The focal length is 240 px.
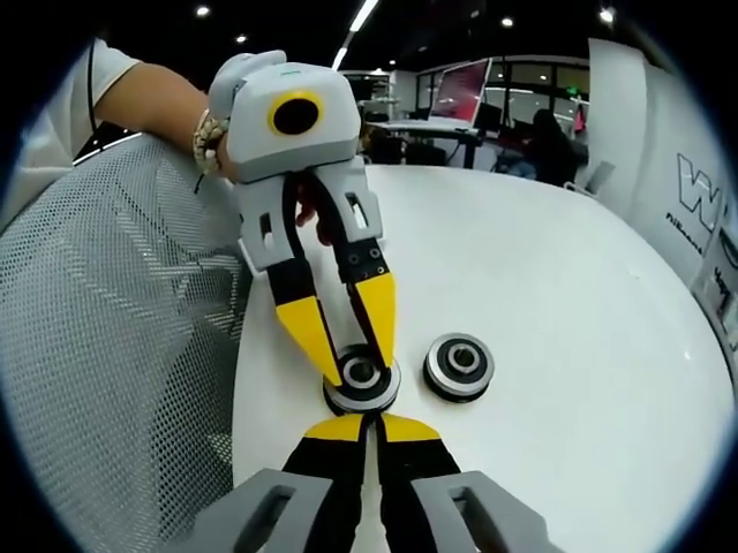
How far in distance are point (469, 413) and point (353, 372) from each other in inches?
2.92

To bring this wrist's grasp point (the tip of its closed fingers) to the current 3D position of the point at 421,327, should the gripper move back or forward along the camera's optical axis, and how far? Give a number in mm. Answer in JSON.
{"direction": "forward", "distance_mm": 48}

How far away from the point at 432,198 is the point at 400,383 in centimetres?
31.3

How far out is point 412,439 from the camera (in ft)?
0.252

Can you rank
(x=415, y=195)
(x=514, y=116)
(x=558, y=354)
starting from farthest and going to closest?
(x=514, y=116), (x=415, y=195), (x=558, y=354)

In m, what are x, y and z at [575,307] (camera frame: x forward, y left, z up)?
(0.190, -0.214, -0.016)

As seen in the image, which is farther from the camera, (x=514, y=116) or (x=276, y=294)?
(x=514, y=116)

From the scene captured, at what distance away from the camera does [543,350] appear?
0.508 feet

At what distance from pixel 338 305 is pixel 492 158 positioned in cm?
200.3

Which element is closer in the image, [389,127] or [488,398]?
[488,398]

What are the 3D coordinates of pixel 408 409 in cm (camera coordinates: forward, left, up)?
(12.8, -2.1, -6.8)

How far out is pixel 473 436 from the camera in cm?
11.4

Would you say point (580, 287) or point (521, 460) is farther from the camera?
point (580, 287)

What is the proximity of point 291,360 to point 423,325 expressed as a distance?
0.097m

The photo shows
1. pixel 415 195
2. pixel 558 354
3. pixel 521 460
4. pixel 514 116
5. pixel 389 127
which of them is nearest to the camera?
pixel 521 460

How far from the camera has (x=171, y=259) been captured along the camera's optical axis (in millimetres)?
145

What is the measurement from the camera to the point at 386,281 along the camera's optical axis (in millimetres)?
130

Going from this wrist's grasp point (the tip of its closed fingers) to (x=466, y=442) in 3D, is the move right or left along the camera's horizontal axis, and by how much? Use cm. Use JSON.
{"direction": "right", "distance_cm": 4.9}

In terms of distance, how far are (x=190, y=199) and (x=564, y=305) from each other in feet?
1.258

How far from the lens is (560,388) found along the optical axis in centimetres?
12.9

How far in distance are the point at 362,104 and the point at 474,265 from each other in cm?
354.4

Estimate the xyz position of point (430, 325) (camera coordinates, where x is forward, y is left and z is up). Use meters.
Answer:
(0.175, -0.043, -0.025)

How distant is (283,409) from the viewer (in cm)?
12.5

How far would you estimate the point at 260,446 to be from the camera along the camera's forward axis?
0.106 meters

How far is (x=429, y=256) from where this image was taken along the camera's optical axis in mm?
240

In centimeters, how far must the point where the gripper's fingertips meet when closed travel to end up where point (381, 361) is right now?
2.5

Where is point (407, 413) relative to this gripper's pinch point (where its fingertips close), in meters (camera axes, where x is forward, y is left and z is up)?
(0.001, -0.016, -0.008)
